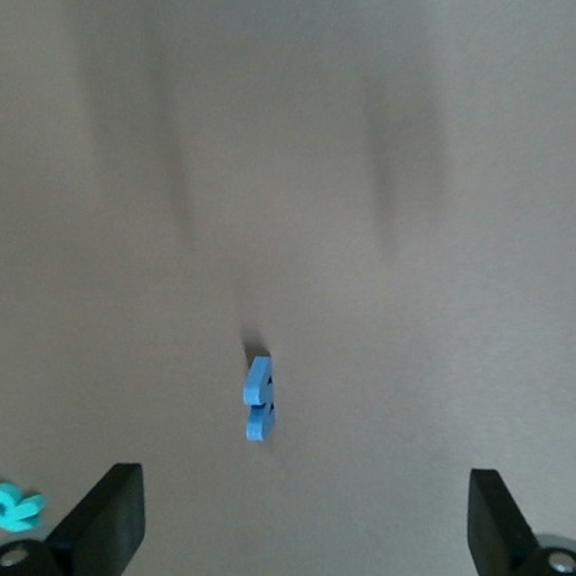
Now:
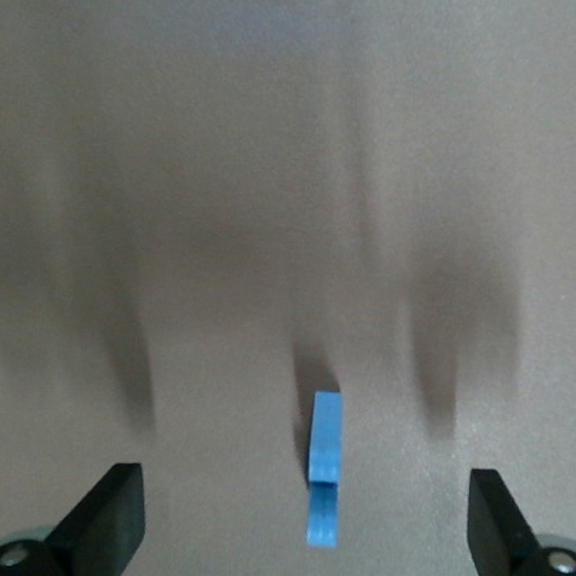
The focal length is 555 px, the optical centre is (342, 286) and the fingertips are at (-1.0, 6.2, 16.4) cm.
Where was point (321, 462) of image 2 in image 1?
[251, 393]
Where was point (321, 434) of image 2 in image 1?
[253, 378]
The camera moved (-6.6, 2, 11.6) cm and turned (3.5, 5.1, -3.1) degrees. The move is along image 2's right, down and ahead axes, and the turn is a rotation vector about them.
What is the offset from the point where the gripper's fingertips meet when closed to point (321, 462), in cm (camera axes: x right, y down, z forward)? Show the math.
In image 1: (251, 393)
Lens distortion: small
Corrected for the turn = (251, 393) rotated by (-3.5, -5.1, 3.1) degrees = (191, 424)
Parallax in x = 191 - 321 = -130 px
Pixels from centre = 191 - 342 = -151 px
Depth = (focal length * move right - pixels from centre * move ahead) / parallax = (555 * (-6.6) - (-151) * 11.6) / (-130) = (-3663 - (-1751.6)) / (-130) = -1911.4 / (-130) = 14.7 cm
Right of the camera = (x - centre x) * depth / focal length = (321 - 342) * 14.7 / 555 = -0.6 cm
Down from the camera = (y - centre y) * depth / focal length = (462 - 286) * 14.7 / 555 = 4.7 cm
Offset = (right, down, depth) - fingertips = (-0.6, 4.7, 14.7) - (-1.0, 6.2, 16.4) = (0.4, -1.5, -1.7) cm
Between the fingers? maybe
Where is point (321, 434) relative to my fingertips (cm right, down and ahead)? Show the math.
In image 1: (253, 378)
Lens distortion: small
Corrected for the turn = (253, 378) rotated by (-3.5, -5.1, 3.1) degrees = (194, 409)
Parallax in x = 194 - 321 = -127 px
Pixels from centre = 194 - 342 = -148 px
Depth = (focal length * move right - pixels from centre * move ahead) / parallax = (555 * (-6.6) - (-148) * 11.6) / (-127) = (-3663 - (-1716.8)) / (-127) = -1946.2 / (-127) = 15.3 cm
Right of the camera = (x - centre x) * depth / focal length = (321 - 342) * 15.3 / 555 = -0.6 cm
Down from the camera = (y - centre y) * depth / focal length = (434 - 286) * 15.3 / 555 = 4.1 cm
Offset = (right, down, depth) - fingertips = (-0.6, 4.1, 15.3) - (-1.0, 6.2, 16.4) = (0.4, -2.1, -1.1) cm
Between the fingers? no
